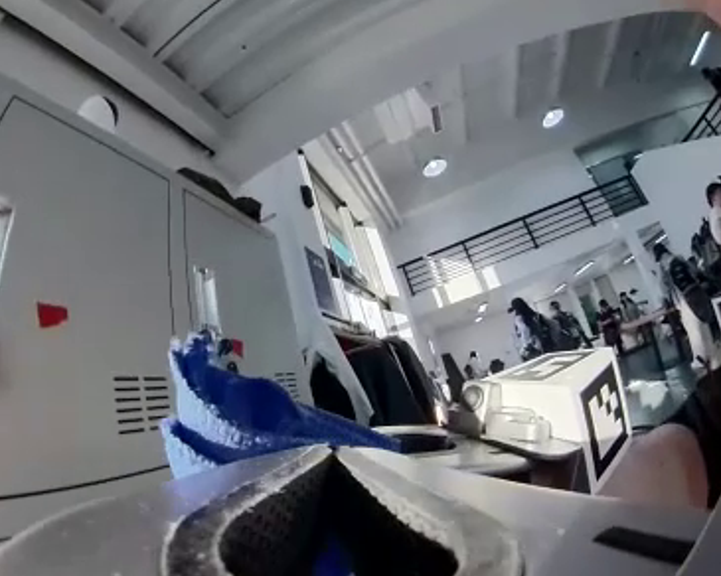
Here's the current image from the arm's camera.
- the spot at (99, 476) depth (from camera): 18.0 centimeters
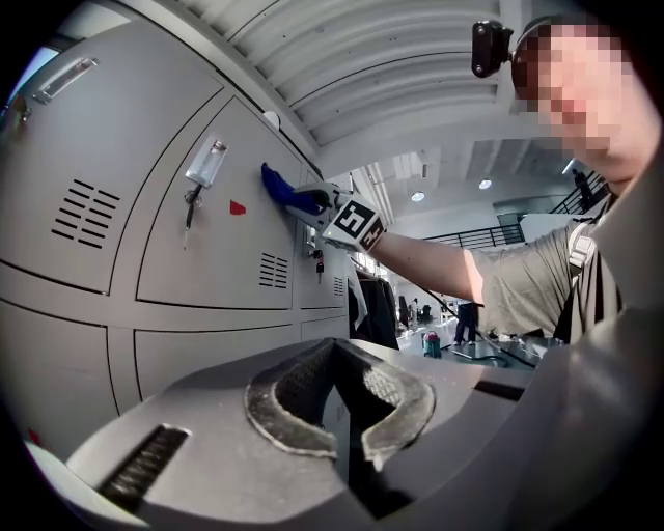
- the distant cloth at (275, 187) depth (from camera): 28.5 centimeters
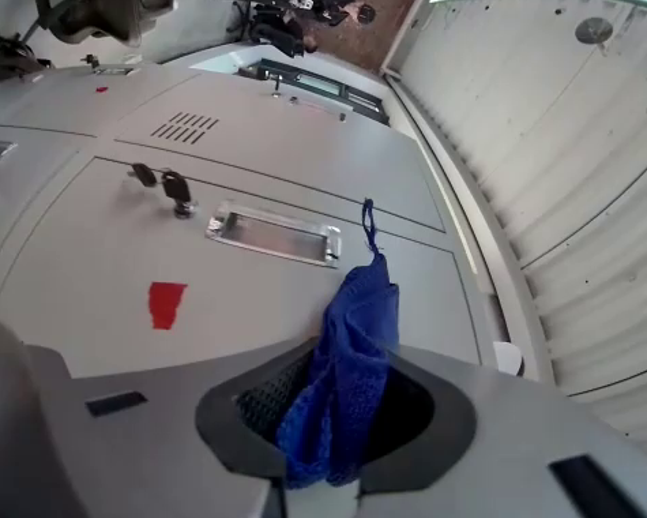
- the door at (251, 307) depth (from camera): 12.9 centimeters
